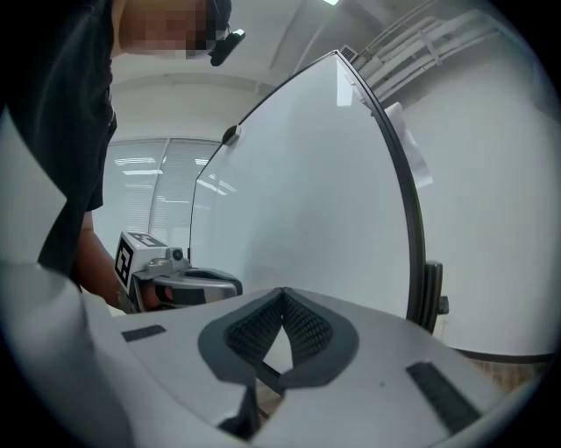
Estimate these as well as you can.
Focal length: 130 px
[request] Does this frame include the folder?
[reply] no
[request] Where in the image can you see the whiteboard? Answer "can't see it" if you can't see it.
[reply] (x=307, y=193)
